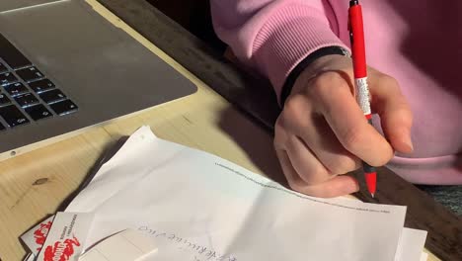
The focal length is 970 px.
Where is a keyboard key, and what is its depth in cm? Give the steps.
Pixel: (30, 74)
Edges: (16, 72), (42, 75)
Size in pixels = √((42 − 16)² + (75 − 72)²) = 26 px
True size ≈ 1.6 cm
Distance from the camera = focal length × true size ÷ size in pixels = 970 × 1.6 ÷ 26 = 59.7 cm
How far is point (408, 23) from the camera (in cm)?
66.8
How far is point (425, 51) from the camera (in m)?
0.668
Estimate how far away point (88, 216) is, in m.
0.495
